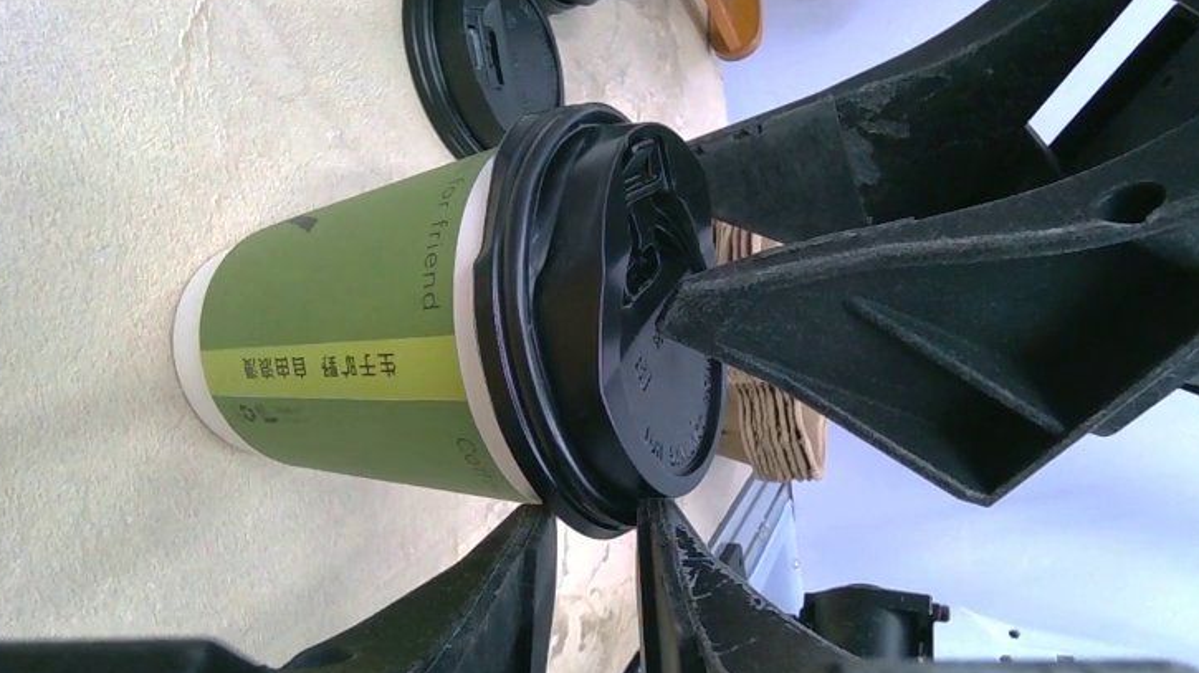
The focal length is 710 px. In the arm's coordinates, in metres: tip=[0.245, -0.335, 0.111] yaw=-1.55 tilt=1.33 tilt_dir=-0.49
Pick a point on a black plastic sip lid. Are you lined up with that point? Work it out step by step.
Black plastic sip lid: at (480, 40)
Spot straight below the gripper: (257, 515)
Gap right in the image ~ 0.055 m
Gap up in the image ~ 0.175 m
Image right, in the arm's axes = (cos(yaw), sin(yaw)) = (cos(-1.55), sin(-1.55)) = (0.021, -1.000)
Image up, in the arm's axes = (-sin(yaw), cos(yaw)) = (1.000, 0.021)
Move = gap right * image right + gap up * image up = 0.055 * (0.021, -1.000) + 0.175 * (1.000, 0.021) = (0.176, -0.051) m
Goal = tip + move = (0.245, -0.335) + (0.176, -0.051) = (0.421, -0.386) m
Distance to move = sqrt(0.176**2 + (-0.051)**2) = 0.183 m
Lined up (within 0.02 m)? 0.183 >= 0.02, so no
